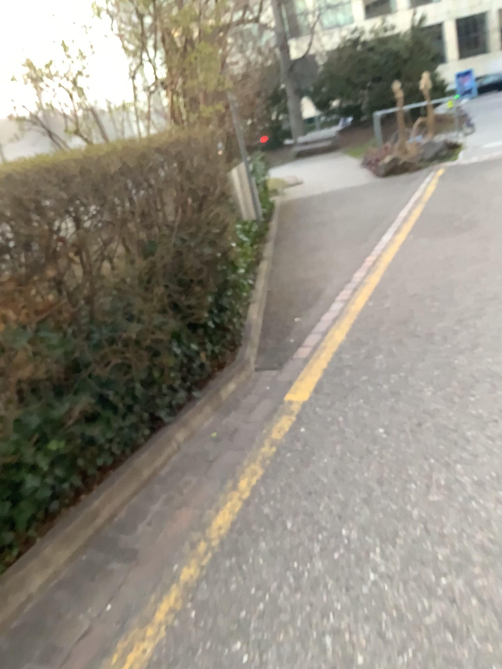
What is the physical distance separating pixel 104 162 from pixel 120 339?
2.59 ft

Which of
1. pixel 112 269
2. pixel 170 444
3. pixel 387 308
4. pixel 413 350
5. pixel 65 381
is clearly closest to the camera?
pixel 65 381

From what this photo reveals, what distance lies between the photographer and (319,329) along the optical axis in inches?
160

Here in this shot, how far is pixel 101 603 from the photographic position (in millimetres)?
1981

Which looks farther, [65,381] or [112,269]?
[112,269]

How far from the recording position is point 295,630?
66.2 inches

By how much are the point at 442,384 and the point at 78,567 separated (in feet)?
6.21

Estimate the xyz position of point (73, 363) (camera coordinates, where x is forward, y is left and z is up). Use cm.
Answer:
(231, 72, -15)

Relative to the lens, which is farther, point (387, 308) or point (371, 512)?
point (387, 308)

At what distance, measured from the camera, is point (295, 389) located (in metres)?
3.23

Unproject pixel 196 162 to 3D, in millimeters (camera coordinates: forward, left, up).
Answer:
(3133, 298, 917)

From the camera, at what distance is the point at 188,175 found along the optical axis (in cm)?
306

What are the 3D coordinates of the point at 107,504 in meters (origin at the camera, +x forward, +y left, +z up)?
(2.39, 0.60, -0.75)

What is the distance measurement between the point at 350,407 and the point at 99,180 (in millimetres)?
1622

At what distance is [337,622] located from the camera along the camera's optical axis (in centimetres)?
167

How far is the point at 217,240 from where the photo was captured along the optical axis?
343 centimetres

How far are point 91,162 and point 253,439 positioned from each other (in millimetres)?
1493

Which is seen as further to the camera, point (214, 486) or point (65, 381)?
point (214, 486)

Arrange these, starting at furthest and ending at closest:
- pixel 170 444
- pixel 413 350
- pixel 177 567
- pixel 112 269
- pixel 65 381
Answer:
pixel 413 350, pixel 170 444, pixel 112 269, pixel 65 381, pixel 177 567

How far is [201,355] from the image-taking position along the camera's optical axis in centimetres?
325

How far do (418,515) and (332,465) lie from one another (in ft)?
1.62

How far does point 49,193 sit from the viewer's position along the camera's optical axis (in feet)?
7.10

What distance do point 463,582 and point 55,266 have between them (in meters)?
1.79
